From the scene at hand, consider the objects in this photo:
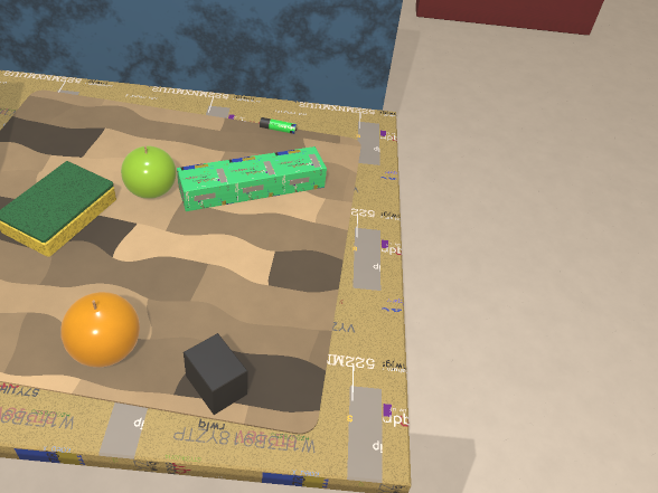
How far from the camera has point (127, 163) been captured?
738 millimetres

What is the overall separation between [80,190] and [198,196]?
13.3 cm

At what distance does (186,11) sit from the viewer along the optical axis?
113.3cm

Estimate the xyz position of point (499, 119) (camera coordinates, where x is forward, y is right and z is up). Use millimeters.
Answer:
(2244, 594, 445)

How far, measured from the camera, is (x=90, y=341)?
0.571m

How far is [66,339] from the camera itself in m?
0.578

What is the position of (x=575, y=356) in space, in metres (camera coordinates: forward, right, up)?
(1.588, 0.599, -0.266)

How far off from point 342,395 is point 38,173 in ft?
1.528

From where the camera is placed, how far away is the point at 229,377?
0.573 metres

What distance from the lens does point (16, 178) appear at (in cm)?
77.6

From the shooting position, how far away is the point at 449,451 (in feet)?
4.553

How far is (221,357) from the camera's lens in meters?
0.586

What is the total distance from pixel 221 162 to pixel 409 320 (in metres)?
0.939
